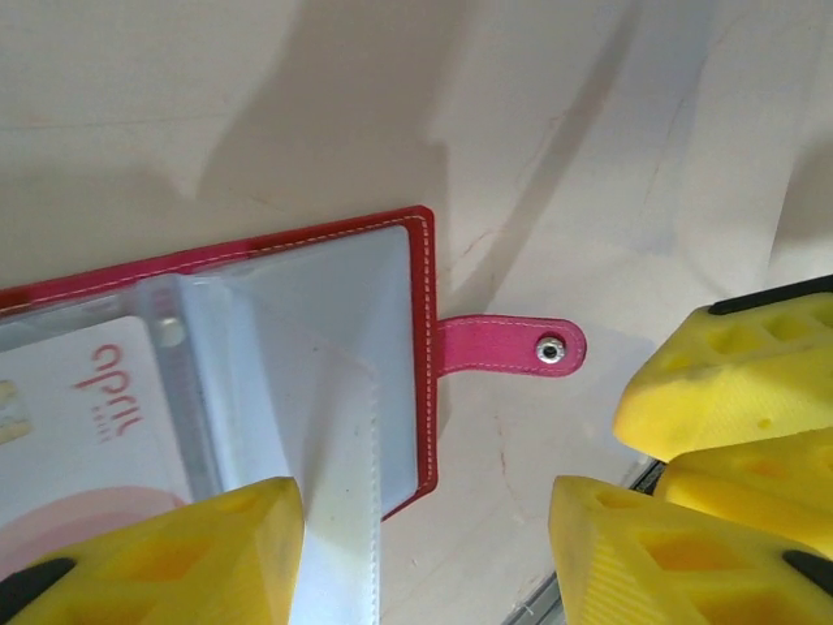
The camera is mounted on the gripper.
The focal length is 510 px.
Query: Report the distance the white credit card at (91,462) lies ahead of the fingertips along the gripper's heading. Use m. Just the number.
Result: 0.006
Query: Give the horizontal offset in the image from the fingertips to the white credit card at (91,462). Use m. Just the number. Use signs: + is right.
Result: -0.065
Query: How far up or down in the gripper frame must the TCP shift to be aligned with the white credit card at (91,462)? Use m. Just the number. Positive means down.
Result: -0.003
